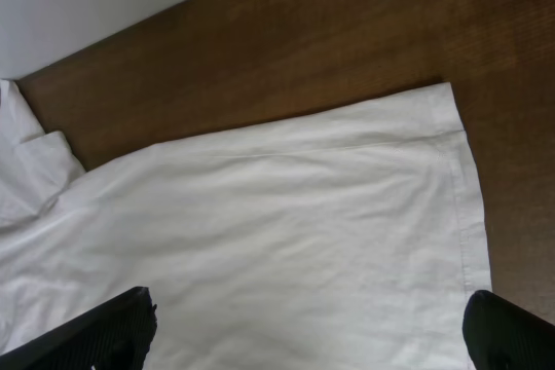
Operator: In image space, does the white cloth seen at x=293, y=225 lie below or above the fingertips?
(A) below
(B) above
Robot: B
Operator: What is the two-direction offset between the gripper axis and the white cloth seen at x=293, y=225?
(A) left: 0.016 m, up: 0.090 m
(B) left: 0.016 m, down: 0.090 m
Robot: B
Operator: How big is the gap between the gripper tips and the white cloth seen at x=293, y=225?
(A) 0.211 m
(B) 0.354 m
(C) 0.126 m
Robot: A
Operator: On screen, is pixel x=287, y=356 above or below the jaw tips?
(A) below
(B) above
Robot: A
